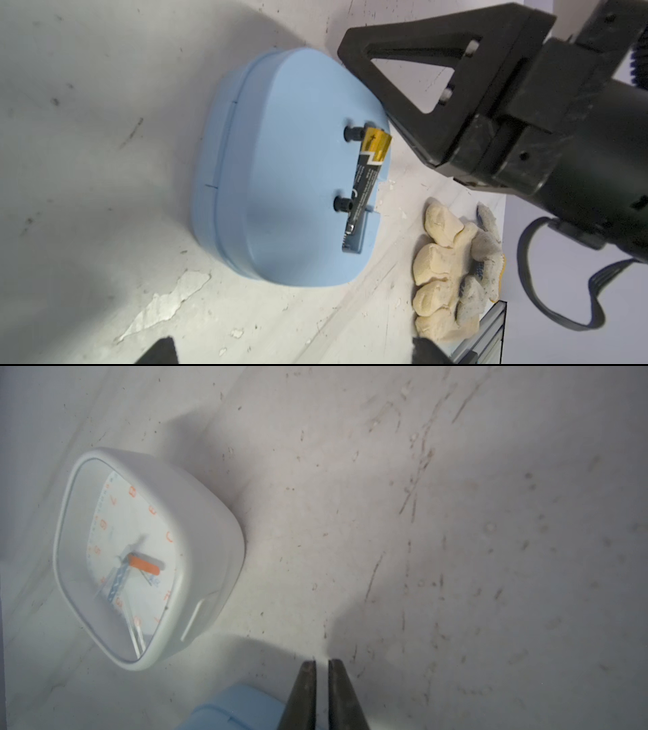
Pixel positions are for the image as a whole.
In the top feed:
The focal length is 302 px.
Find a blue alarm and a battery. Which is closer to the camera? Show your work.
Blue alarm: pixel (284, 171), depth ≈ 11.0 cm
Battery: pixel (366, 181), depth ≈ 14.1 cm
Comparison: 11.0 < 14.1
Closer: blue alarm
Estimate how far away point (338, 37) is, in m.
0.183
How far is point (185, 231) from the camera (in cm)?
12.6
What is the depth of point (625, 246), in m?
0.123
